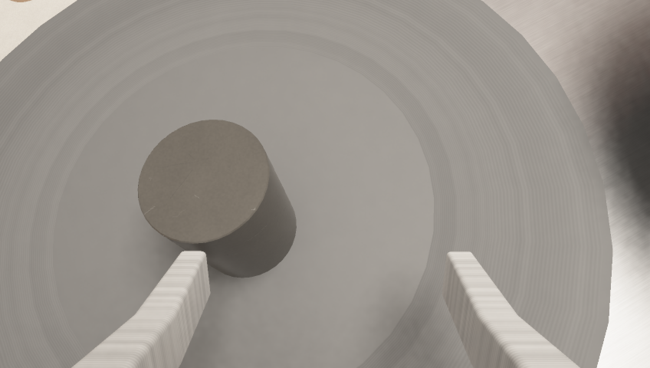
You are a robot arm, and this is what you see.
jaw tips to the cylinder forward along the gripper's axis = 11 millimetres
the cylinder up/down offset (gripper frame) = Up: 18 millimetres
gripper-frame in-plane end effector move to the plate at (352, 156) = Right: 11 millimetres, then up: 12 millimetres
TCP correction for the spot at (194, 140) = Left: 40 millimetres, then up: 31 millimetres
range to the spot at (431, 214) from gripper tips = 64 millimetres
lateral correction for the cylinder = Left
